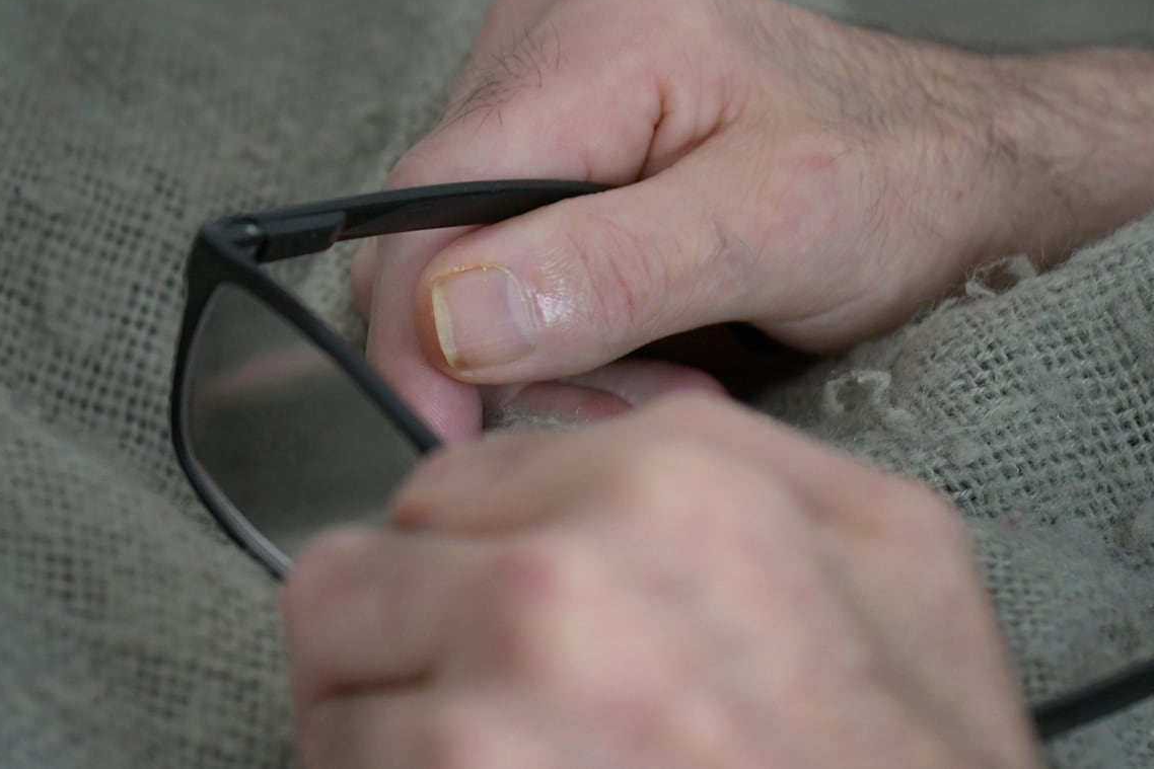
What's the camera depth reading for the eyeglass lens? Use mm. Approx. 286 mm
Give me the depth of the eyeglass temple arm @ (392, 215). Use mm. Approx. 288 mm
